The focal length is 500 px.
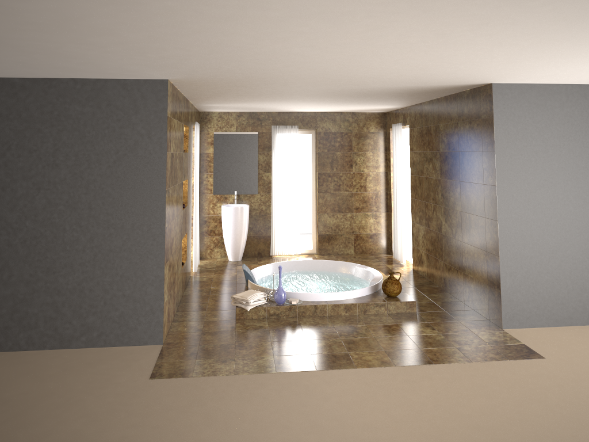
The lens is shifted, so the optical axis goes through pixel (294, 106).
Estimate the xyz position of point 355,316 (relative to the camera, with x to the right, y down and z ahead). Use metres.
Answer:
(0.66, 2.28, 5.42)

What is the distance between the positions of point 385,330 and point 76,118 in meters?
3.68

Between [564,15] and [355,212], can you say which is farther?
[355,212]

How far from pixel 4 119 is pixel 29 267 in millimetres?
1386

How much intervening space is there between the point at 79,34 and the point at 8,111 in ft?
7.28

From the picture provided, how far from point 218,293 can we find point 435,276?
2.90 metres

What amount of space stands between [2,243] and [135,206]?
1.23m

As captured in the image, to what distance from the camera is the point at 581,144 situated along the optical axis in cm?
528

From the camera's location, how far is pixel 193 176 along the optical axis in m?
8.34

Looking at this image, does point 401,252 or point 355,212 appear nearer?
point 401,252

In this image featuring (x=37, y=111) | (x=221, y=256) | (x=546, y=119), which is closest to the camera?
(x=37, y=111)

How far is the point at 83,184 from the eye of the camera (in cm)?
469

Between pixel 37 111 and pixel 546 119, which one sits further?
pixel 546 119

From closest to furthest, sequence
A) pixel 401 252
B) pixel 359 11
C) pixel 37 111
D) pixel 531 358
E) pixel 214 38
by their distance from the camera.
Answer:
pixel 359 11 < pixel 214 38 < pixel 531 358 < pixel 37 111 < pixel 401 252

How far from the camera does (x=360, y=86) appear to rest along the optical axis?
5427mm

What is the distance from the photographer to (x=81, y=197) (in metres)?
4.68

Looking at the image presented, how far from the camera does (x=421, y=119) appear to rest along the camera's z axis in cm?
725

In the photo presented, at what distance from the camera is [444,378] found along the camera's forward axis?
3926 mm

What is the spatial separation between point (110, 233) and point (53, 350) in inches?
44.5

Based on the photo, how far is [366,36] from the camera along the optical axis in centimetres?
311

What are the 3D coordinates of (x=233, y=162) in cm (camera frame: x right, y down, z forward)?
(-106, 97, 863)

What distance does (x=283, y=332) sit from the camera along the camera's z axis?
4944mm

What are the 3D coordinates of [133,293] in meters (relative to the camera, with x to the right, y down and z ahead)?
(-1.51, 1.75, 4.65)
